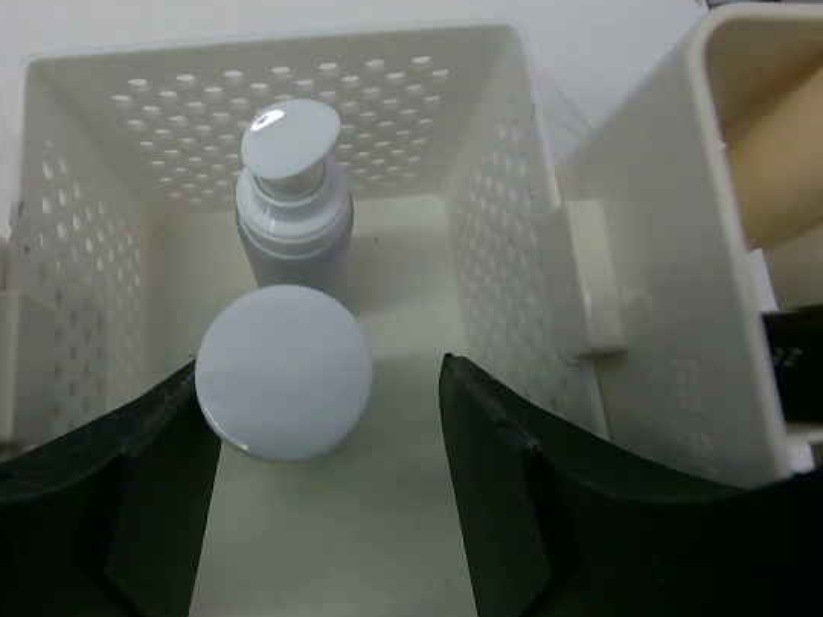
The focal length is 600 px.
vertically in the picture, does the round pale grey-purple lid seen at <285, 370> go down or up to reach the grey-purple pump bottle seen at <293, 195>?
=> up
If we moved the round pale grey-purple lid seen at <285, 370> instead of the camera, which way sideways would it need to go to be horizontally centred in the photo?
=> right
